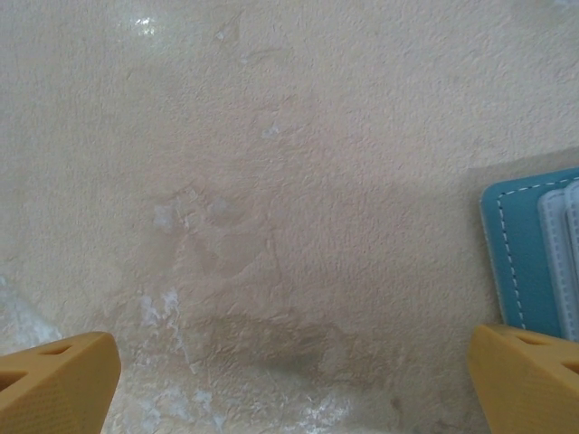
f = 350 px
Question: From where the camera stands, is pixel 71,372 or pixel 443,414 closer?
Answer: Pixel 71,372 is nearer the lens.

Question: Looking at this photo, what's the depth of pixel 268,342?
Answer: The depth is 11 centimeters.

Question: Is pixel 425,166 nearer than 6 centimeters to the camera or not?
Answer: no

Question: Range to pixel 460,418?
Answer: It's roughly 10 centimeters from the lens.

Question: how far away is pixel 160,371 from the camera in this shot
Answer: That's 12 centimeters.

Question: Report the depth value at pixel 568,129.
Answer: It's about 9 centimeters away.

